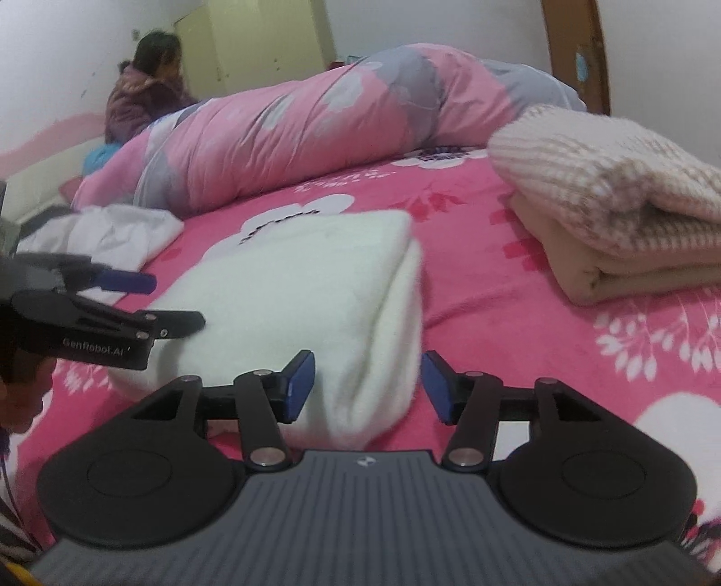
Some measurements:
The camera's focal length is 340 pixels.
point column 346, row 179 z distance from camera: 67 centimetres
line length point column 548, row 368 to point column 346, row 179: 57 centimetres
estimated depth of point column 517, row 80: 67 centimetres
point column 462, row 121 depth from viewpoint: 70 centimetres
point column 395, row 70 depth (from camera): 65 centimetres
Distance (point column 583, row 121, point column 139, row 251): 73 centimetres
